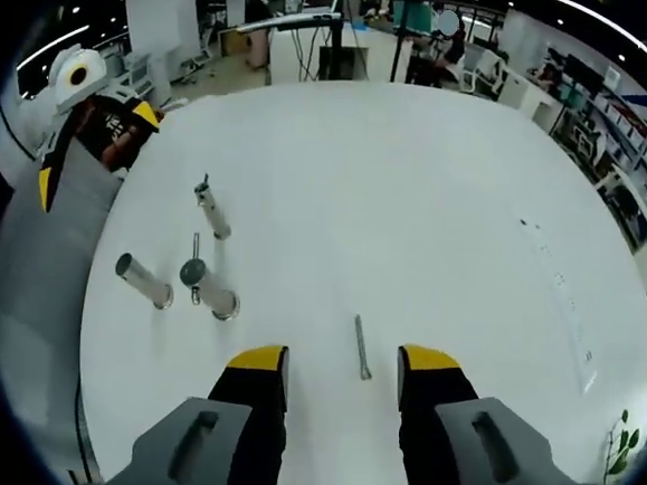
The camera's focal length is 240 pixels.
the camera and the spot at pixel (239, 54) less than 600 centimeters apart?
yes

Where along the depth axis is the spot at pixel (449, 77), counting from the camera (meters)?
1.547 meters, roughly.

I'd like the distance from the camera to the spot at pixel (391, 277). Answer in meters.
Maybe 0.197 meters.

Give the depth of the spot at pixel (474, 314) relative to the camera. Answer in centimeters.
About 17.4 centimeters from the camera.

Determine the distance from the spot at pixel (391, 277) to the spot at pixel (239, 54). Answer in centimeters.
About 542.9 centimeters.

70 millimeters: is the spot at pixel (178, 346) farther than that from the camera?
yes

